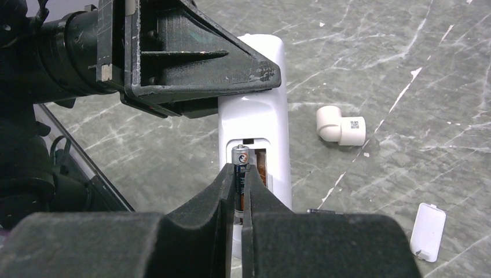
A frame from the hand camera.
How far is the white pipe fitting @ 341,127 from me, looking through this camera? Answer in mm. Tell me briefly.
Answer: The depth of the white pipe fitting @ 341,127 is 314 mm.
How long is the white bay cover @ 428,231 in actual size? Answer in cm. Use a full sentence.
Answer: The length of the white bay cover @ 428,231 is about 6.3 cm.
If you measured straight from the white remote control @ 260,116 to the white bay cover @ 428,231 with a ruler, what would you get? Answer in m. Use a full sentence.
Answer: The vector from the white remote control @ 260,116 to the white bay cover @ 428,231 has a length of 0.257 m.
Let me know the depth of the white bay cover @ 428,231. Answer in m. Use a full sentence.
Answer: In camera coordinates, the white bay cover @ 428,231 has a depth of 0.276 m.
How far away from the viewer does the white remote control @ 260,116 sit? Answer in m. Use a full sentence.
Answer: Looking through the camera, the white remote control @ 260,116 is about 0.151 m away.
